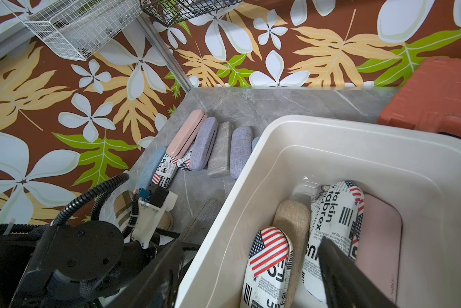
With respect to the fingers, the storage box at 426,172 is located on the right.
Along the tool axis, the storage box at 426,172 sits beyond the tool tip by 10.8 centimeters.
